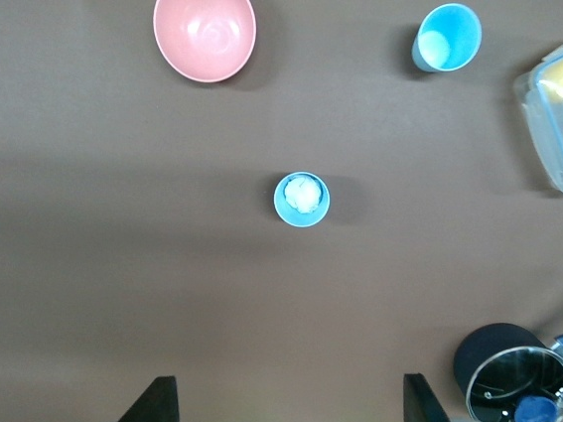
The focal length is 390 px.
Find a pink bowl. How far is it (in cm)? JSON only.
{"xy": [206, 37], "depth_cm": 54.9}
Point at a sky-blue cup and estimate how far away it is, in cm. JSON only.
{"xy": [289, 213], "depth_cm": 60.3}
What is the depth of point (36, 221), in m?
0.639
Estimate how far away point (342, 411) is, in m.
0.726
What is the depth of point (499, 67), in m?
0.556
